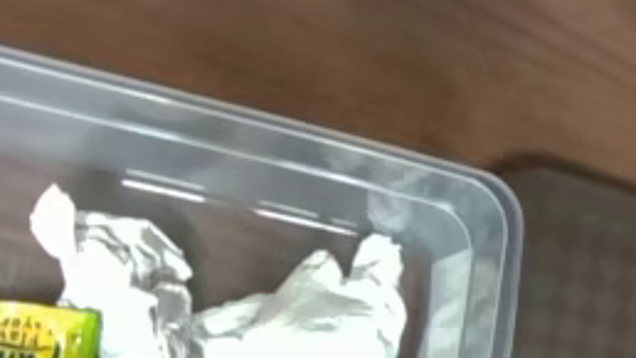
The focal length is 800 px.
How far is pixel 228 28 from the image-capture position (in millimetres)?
398

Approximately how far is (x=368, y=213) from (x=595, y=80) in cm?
16.2

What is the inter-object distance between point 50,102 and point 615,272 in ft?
0.883

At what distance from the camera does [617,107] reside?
419mm

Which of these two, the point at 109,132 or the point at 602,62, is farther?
the point at 602,62

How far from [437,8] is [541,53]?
6.0 cm

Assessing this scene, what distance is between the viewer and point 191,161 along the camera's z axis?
0.339 m

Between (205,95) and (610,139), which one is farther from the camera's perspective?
(610,139)

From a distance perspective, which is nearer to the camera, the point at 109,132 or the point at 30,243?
the point at 109,132

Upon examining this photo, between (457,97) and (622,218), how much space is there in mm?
107

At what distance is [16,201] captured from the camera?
0.360 meters

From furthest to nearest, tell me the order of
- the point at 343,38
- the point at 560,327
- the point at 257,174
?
the point at 343,38 → the point at 560,327 → the point at 257,174

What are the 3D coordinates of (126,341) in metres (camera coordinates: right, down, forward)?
(-0.069, 0.061, 0.312)

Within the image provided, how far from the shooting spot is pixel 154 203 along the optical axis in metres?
0.369

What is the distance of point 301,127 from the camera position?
281 millimetres

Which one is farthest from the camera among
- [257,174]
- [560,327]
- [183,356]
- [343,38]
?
[343,38]

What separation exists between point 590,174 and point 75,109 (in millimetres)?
250

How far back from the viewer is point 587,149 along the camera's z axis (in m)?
0.410

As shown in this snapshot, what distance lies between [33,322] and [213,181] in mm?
89

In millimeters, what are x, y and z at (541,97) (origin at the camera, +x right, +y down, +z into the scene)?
(118, -43, 414)

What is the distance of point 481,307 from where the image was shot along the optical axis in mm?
288

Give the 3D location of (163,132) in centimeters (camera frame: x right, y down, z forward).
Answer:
(-5.3, -1.6, 30.4)

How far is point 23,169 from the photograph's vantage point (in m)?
0.364
